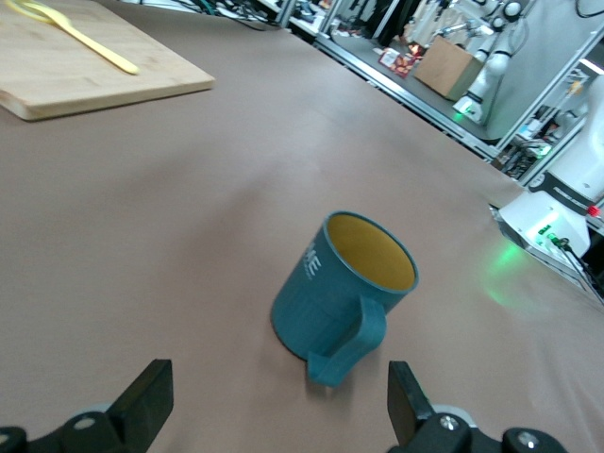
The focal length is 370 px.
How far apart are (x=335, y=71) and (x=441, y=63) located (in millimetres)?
1618

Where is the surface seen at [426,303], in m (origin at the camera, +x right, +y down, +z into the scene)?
(0.143, 0.086, 0.429)

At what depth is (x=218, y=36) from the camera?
0.870 meters

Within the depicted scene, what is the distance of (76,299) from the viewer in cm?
22.9

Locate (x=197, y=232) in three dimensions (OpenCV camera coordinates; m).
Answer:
(-0.097, 0.002, 0.329)

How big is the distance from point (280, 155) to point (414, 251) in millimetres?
238

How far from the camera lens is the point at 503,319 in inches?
19.61

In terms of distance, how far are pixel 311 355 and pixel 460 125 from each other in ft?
6.501

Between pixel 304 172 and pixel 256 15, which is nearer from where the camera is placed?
pixel 304 172

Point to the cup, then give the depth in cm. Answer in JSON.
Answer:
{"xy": [344, 283], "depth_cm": 23.5}

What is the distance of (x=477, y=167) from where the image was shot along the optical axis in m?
1.244

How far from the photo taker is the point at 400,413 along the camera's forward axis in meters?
0.129

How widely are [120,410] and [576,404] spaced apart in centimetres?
51.2

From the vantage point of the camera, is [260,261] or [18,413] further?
[260,261]

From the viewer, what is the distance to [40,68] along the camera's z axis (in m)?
0.371

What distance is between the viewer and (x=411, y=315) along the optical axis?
15.57 inches

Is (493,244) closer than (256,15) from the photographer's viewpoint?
Yes

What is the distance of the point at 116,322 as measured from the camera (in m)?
0.230
